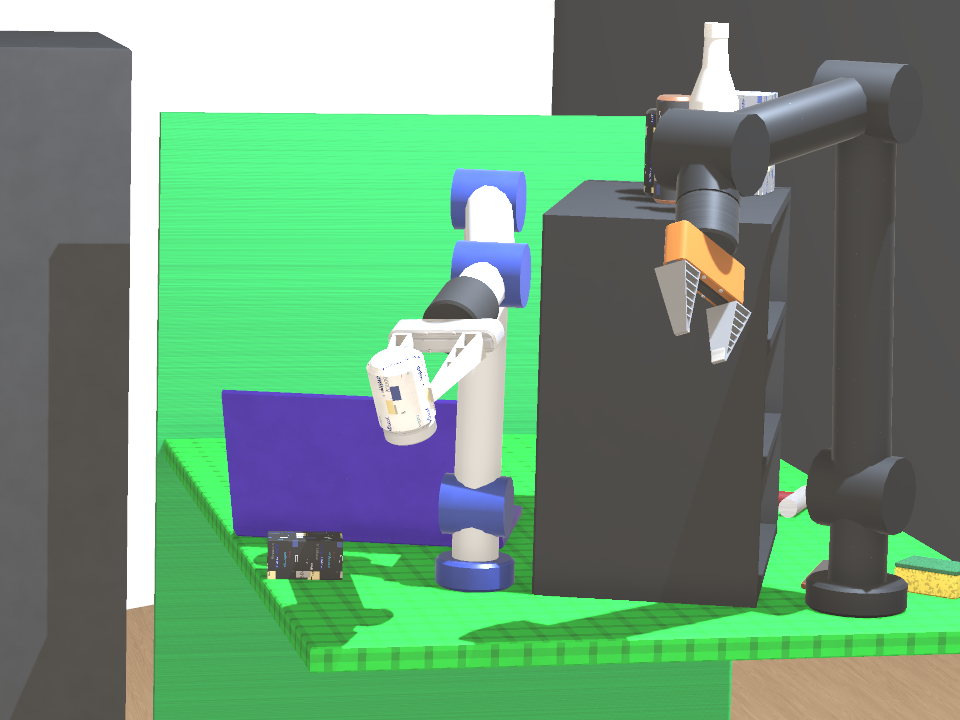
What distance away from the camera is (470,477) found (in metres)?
3.957

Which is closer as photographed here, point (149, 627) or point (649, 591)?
point (649, 591)

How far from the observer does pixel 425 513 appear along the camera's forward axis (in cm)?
419.5

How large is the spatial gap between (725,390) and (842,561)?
0.822ft

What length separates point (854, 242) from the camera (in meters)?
3.816

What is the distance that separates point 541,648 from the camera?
371.8 centimetres

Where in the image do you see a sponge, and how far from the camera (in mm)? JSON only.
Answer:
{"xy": [930, 576], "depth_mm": 3999}

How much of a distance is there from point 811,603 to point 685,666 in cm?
130.0

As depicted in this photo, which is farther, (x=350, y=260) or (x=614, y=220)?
(x=350, y=260)

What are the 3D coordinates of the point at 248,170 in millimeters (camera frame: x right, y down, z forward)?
(-351, -288, 4913)

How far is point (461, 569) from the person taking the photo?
3.952 metres

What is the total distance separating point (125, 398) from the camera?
5162 mm

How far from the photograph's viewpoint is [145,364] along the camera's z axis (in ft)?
25.124

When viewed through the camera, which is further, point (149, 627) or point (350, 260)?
point (149, 627)

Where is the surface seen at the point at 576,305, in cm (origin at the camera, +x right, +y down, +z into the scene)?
(11.6, -6.5, 389.1)

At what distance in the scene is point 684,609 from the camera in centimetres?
389.6

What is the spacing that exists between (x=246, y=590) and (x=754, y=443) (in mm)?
1348

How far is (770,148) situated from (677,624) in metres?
0.580

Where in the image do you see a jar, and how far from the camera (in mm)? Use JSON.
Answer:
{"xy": [402, 395], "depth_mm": 3481}
